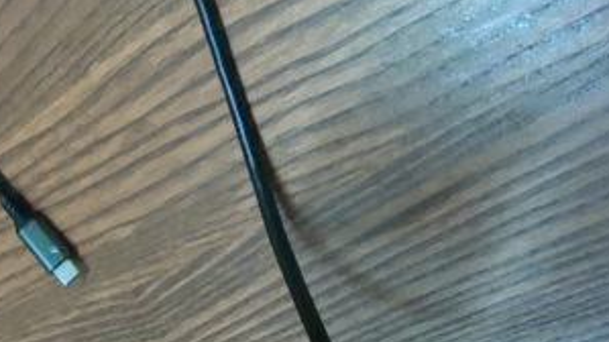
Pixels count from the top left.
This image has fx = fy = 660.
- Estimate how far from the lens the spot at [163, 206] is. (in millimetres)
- The depth is 216 mm.
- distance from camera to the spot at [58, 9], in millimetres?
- It's about 218 mm away.
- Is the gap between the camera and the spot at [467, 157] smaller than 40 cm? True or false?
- True
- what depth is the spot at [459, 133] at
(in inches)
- It's roughly 6.8 in from the lens.
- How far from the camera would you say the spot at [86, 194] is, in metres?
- I'd estimate 0.229 m.
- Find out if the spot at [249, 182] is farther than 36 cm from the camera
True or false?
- False
